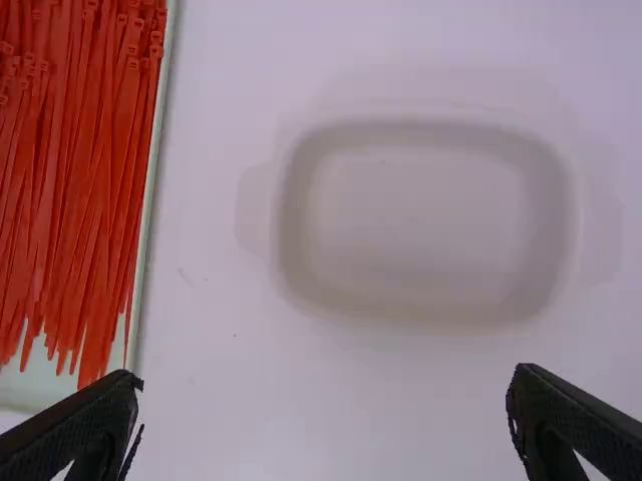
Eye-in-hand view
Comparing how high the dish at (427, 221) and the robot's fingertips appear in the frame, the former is higher.
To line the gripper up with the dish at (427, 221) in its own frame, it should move 7.4 cm right and 3.6 cm down.
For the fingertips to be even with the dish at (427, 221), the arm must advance 19.3 cm.
